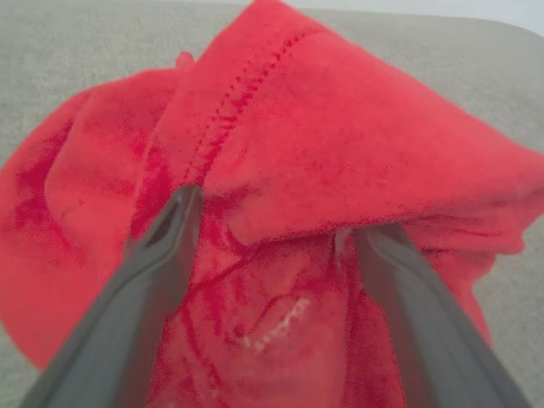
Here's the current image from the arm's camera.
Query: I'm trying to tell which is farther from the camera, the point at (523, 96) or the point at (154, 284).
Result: the point at (523, 96)
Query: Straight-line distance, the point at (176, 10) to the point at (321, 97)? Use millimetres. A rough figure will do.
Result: ~271 millimeters
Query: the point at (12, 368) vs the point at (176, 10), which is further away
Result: the point at (176, 10)
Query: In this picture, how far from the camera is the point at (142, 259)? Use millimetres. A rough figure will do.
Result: ~79 millimeters
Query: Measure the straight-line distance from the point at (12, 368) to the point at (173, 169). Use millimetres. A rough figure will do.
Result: ~86 millimeters
